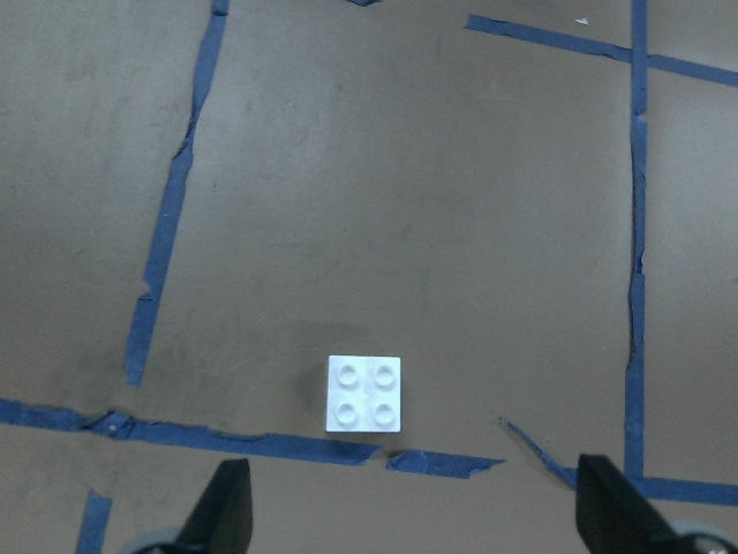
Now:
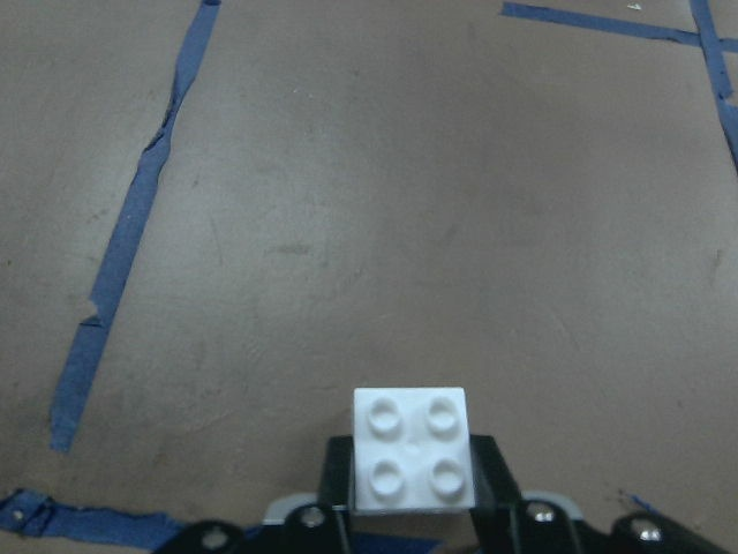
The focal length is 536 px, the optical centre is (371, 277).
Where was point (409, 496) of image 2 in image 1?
[360, 424]
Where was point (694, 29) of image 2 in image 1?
[629, 45]
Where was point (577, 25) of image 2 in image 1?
[528, 40]
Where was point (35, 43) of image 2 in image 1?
[74, 54]
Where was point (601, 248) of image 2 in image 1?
[516, 245]
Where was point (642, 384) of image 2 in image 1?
[529, 348]
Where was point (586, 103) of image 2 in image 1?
[524, 118]
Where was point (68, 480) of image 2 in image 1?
[142, 405]
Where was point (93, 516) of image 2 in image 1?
[160, 427]
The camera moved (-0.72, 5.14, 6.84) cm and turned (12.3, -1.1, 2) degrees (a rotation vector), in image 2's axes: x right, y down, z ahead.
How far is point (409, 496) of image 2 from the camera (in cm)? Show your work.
Match in image 1: (360, 424)
Lens distortion: small
With the camera's turn undone = (360, 424) rotated by (-12.3, 1.1, -2) degrees = (378, 558)
Shift in y = 558 - 496 = 62 px
Pixels from centre = 558 - 277 = 281 px
Depth = (focal length * move down - pixels from centre * move ahead) / shift = (536 * 5.14 - 281 * 6.84) / 62 = (2755.04 - 1922.04) / 62 = 833 / 62 = 13.4 cm
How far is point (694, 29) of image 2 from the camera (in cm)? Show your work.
Match in image 1: (629, 45)
Lens distortion: small
With the camera's turn undone = (629, 45) rotated by (-12.3, 1.1, -2) degrees = (618, 162)
Shift in y = 162 - 29 = 133 px
Pixels from centre = 162 - 277 = -115 px
Depth = (focal length * move down - pixels from centre * move ahead) / shift = (536 * 5.14 - (-115) * 6.84) / 133 = (2755.04 - (-786.6)) / 133 = 3541.64 / 133 = 26.6 cm
